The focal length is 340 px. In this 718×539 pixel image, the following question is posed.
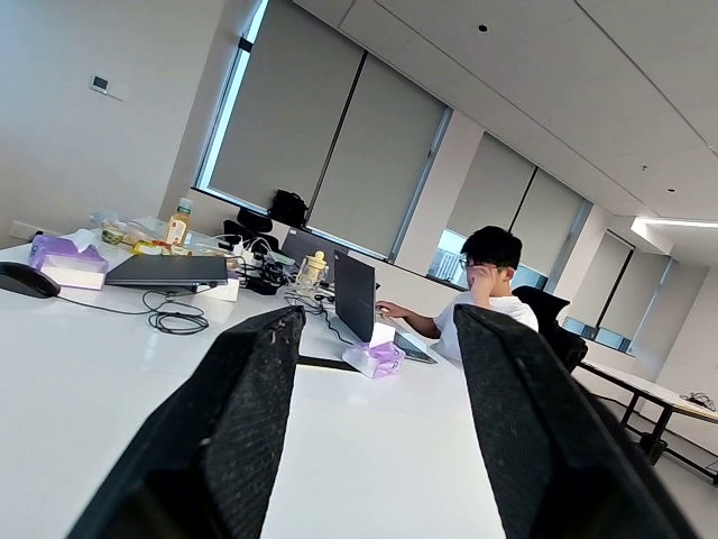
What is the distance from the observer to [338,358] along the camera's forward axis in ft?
2.539

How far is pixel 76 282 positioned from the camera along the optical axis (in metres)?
0.598

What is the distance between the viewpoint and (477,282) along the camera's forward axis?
1.242 m

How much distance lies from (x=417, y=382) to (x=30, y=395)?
26.53 inches

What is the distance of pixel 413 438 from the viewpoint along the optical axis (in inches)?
21.32

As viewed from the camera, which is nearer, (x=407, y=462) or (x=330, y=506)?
(x=330, y=506)

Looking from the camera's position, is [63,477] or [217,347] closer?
[217,347]

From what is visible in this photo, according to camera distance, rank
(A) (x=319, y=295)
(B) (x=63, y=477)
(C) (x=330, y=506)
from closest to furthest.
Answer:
(B) (x=63, y=477) → (C) (x=330, y=506) → (A) (x=319, y=295)

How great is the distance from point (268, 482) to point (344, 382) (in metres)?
0.601

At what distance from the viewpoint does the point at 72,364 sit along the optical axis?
40.3 cm

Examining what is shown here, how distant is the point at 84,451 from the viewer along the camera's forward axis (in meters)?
0.293

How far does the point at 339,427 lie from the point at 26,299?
0.502 meters

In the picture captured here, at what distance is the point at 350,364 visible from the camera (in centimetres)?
76.0

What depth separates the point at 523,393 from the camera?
0.062 metres

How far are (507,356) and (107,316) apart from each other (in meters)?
0.664

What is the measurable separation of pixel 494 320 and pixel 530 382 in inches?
0.89

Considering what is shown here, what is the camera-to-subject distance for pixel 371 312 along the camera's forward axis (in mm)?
887

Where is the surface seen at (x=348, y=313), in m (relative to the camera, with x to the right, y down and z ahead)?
(-0.071, 0.069, 1.058)

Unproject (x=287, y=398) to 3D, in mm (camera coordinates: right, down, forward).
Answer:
(-21, 27, 87)

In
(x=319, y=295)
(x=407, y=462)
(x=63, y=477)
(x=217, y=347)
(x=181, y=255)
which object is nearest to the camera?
(x=217, y=347)

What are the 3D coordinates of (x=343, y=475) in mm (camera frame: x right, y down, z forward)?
(-32, 212, 394)

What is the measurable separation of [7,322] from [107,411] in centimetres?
22.3
